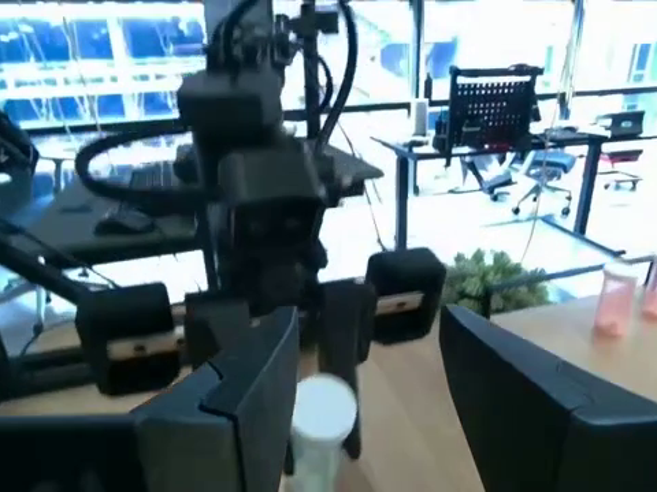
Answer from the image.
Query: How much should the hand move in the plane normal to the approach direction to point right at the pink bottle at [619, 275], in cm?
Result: Right 22.1 cm and down 9.3 cm.
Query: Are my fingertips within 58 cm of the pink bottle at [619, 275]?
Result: Yes.
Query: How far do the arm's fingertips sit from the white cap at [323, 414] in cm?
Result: 7.4 cm.
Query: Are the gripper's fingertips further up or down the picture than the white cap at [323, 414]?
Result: Up.
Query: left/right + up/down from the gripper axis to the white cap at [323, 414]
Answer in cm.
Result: Left 1.4 cm and down 6.2 cm.
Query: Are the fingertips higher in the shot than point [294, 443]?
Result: Yes.
